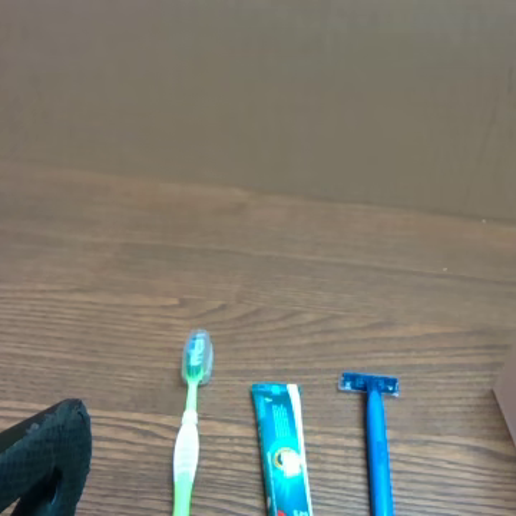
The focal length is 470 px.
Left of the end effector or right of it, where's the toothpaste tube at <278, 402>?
left
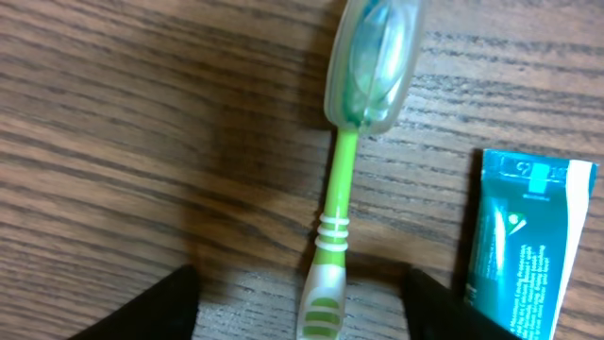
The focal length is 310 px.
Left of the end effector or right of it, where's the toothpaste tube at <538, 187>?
right
